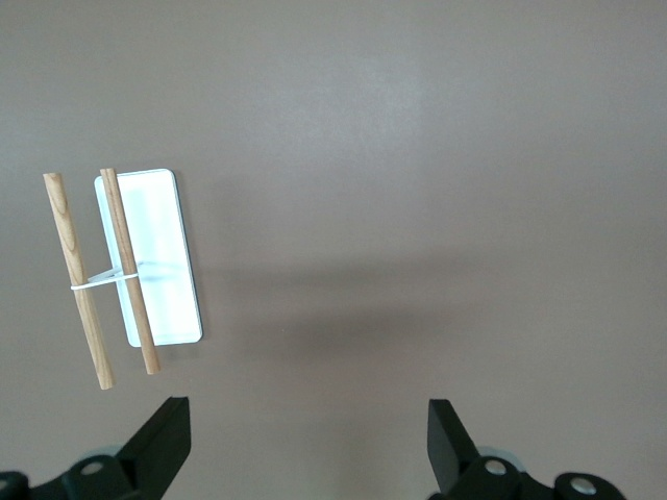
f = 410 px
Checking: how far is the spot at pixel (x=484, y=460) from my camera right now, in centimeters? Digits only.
10.9
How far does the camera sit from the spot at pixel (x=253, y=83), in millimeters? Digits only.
506
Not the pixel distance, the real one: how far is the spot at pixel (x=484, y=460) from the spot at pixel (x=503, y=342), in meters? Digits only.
0.494
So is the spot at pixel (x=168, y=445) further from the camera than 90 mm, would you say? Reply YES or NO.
YES.
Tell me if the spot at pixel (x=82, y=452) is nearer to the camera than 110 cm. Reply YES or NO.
YES.
